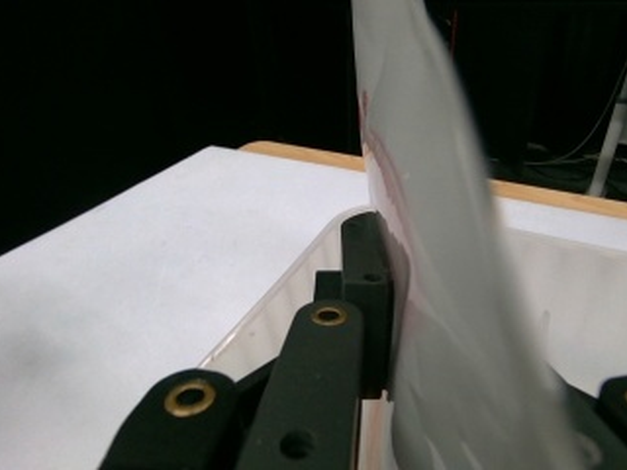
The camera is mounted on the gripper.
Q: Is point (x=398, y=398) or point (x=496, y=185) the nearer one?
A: point (x=398, y=398)
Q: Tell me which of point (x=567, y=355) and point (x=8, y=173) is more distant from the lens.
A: point (x=8, y=173)
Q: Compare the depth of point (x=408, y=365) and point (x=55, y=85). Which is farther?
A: point (x=55, y=85)
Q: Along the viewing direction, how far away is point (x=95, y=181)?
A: 101.8 cm
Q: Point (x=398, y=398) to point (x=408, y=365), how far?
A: 0.8 cm
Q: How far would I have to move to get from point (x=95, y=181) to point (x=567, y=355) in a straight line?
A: 105.8 cm
